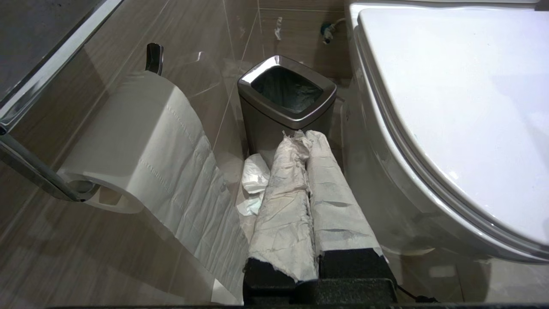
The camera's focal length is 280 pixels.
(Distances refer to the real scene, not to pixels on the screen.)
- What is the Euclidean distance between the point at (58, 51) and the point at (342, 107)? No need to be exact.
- 1008mm.
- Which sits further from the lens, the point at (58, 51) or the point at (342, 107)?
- The point at (342, 107).
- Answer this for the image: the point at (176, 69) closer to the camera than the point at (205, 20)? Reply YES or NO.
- YES.
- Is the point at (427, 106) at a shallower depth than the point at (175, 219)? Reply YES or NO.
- NO.
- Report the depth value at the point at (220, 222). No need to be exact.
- 372mm.
